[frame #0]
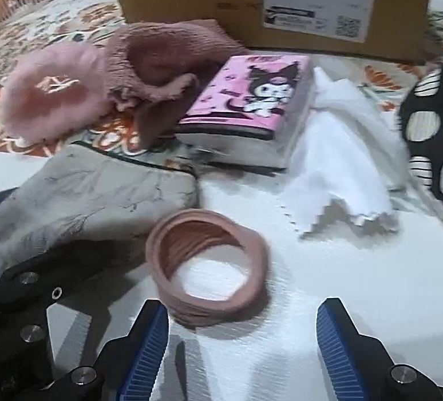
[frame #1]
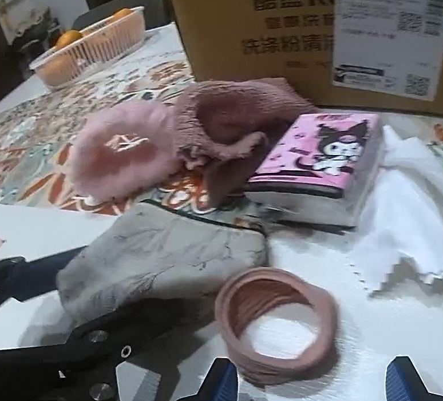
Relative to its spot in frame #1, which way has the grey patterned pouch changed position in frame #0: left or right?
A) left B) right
A) left
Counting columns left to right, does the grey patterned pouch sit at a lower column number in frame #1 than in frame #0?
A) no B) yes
A) no
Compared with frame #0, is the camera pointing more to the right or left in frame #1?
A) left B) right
A) left
